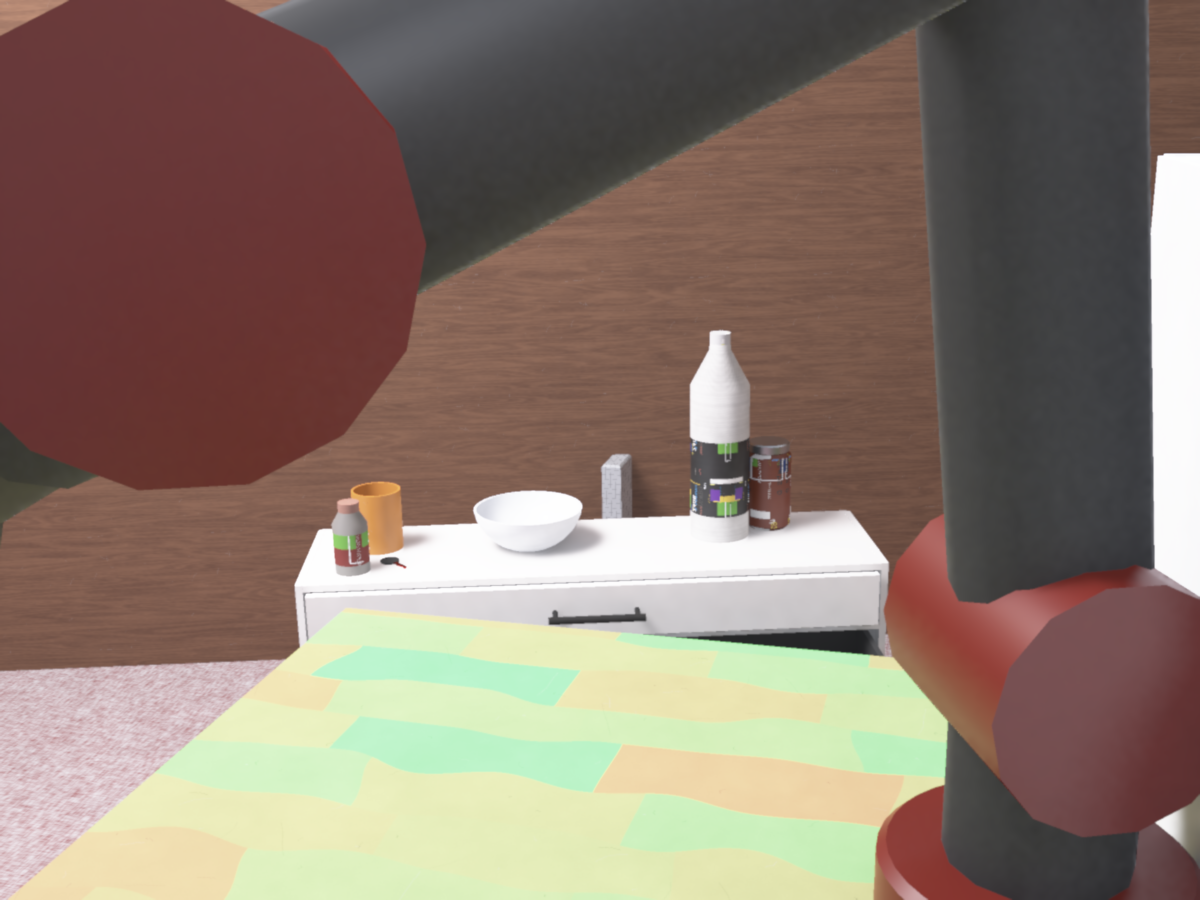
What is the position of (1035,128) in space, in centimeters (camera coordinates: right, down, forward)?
(14.0, -10.3, 43.5)

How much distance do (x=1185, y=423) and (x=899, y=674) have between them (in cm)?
26.6

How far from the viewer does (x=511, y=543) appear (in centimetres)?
197.1

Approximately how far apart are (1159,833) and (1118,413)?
0.676 ft

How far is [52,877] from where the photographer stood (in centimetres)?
60.9

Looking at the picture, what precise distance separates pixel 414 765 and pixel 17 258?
0.485 meters

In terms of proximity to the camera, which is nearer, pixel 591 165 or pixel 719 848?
pixel 591 165

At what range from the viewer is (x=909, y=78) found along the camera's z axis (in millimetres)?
2519

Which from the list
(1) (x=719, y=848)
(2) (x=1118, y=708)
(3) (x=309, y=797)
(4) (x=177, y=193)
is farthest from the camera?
(3) (x=309, y=797)

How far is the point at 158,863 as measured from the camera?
2.027 feet

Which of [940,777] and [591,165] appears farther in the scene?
[940,777]

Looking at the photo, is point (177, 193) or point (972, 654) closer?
point (177, 193)

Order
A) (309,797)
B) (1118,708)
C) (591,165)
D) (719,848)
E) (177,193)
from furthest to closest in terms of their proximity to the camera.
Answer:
(309,797) > (719,848) > (1118,708) > (591,165) > (177,193)

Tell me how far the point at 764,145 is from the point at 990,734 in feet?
7.144

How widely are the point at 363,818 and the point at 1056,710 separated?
0.338 m

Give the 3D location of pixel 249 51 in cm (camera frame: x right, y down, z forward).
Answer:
(-6.6, -7.5, 25.5)

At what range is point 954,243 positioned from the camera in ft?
1.525

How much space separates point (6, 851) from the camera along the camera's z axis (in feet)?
6.878

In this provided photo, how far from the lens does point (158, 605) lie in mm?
2716

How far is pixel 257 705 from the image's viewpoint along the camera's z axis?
0.771m

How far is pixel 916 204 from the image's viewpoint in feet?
8.477

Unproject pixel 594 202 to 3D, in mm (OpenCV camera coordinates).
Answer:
(-10, -466, 2548)
